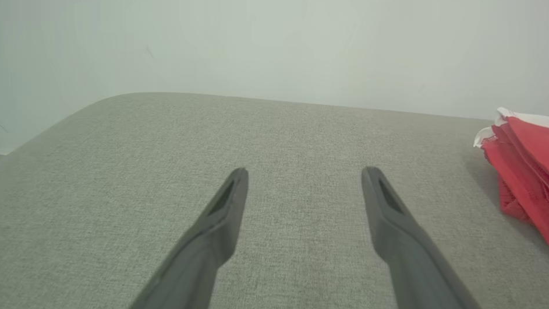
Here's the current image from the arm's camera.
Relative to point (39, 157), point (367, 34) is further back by 240 mm.
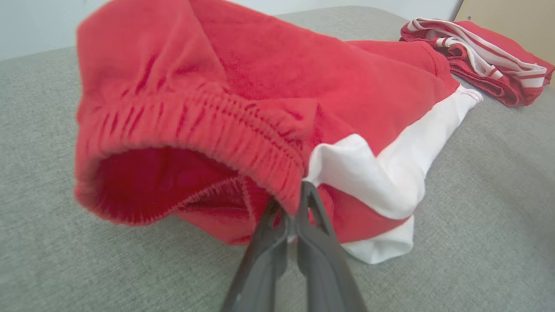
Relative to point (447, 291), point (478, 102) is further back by 156 mm.
